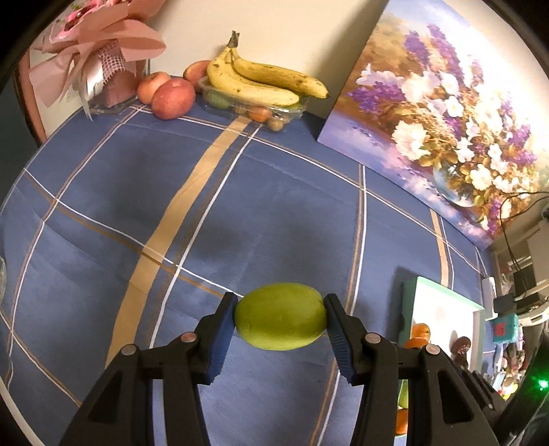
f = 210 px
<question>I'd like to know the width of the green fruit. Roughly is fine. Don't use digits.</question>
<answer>Forty-six millimetres.</answer>
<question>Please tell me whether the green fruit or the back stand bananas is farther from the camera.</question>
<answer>The back stand bananas.</answer>
